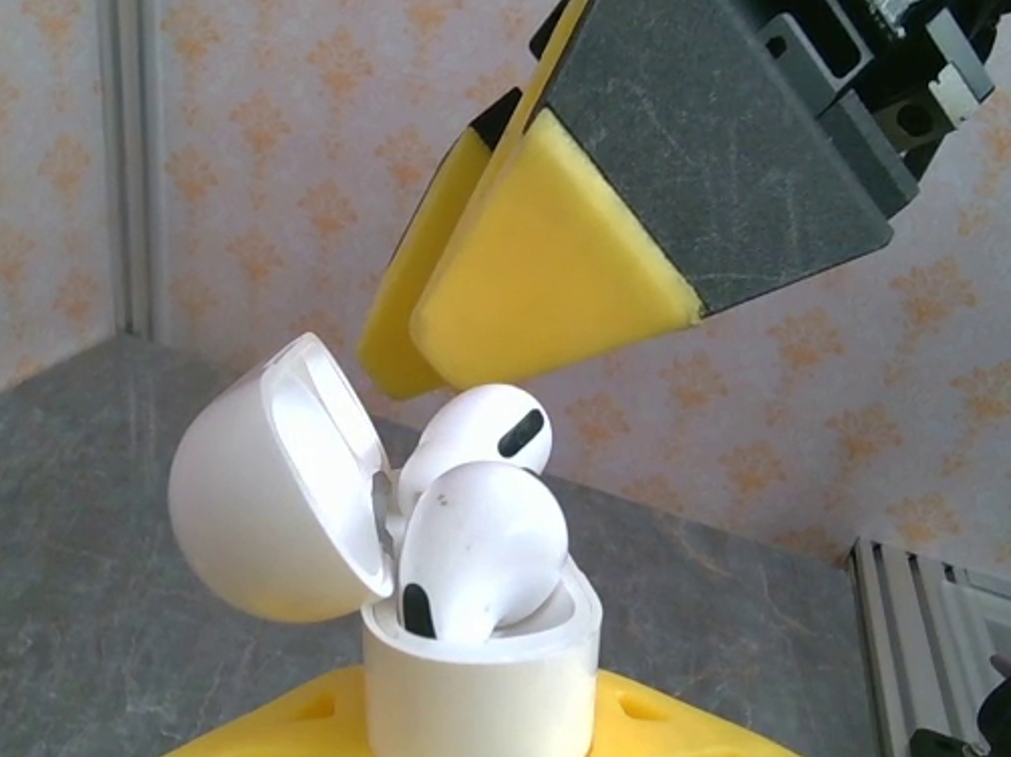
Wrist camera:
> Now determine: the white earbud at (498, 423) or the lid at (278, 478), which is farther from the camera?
white earbud
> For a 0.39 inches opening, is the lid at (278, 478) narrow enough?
No.
